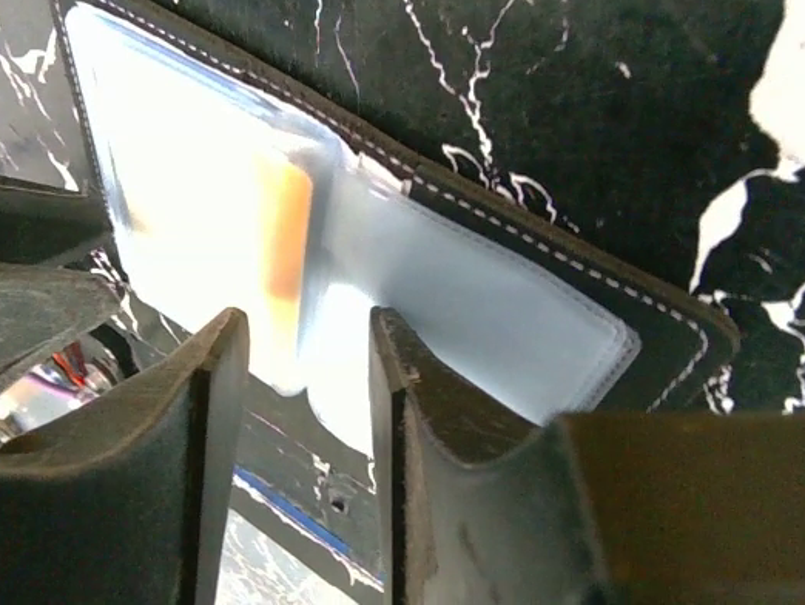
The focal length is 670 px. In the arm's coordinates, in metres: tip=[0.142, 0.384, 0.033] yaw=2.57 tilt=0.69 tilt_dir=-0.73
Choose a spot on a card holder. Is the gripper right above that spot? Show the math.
Card holder: at (286, 219)
Where the gripper would land: (326, 298)
Gap right in the picture ≈ -0.010 m
Gap up in the picture ≈ 0.020 m
Picture right, in the arm's axes = (cos(yaw), sin(yaw)) = (cos(2.57), sin(2.57)) = (-0.841, 0.541)
Picture up, in the arm's axes = (-sin(yaw), cos(yaw)) = (-0.541, -0.841)
Move = gap right × picture right + gap up × picture up = -0.010 × (-0.841, 0.541) + 0.020 × (-0.541, -0.841) = (-0.002, -0.022) m
New position = tip + move = (0.142, 0.384) + (-0.002, -0.022) = (0.140, 0.362) m
Distance to move = √((-0.002)² + (-0.022)²) = 0.022 m
Lined up (within 0.02 m)? 0.022 ≥ 0.02, so no
